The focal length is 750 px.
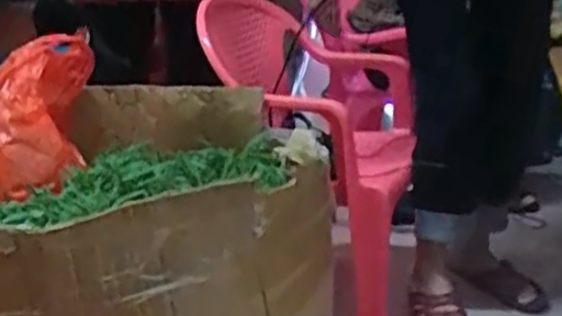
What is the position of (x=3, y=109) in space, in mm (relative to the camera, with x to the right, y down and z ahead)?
(-478, -84, 1283)

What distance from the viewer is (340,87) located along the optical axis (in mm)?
2260

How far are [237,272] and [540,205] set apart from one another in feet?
4.573

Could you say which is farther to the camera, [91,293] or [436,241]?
[436,241]

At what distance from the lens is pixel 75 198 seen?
110.9 centimetres

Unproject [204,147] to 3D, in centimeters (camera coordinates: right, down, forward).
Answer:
(-13.2, -1.8, 129.3)

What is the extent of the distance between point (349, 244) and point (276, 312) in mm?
506

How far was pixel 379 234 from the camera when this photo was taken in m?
1.445

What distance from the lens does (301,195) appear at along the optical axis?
1025mm

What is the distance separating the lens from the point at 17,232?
2.627 ft

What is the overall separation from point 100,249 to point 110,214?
43 millimetres

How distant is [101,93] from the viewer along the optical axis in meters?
1.562

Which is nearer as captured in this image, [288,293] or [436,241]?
[288,293]

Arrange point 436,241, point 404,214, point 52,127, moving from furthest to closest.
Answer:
point 404,214 → point 436,241 → point 52,127

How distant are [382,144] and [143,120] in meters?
0.506

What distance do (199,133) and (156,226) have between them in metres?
0.512

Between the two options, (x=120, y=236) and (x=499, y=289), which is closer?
(x=120, y=236)

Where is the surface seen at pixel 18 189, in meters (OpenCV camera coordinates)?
(-0.442, 0.053, 1.253)

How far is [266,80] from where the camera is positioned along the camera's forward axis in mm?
1590

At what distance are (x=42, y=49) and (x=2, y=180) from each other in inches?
10.34

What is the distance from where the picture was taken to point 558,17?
185.3 cm

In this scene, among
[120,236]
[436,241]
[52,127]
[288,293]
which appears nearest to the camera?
[120,236]

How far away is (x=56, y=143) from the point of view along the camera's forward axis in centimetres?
131.5
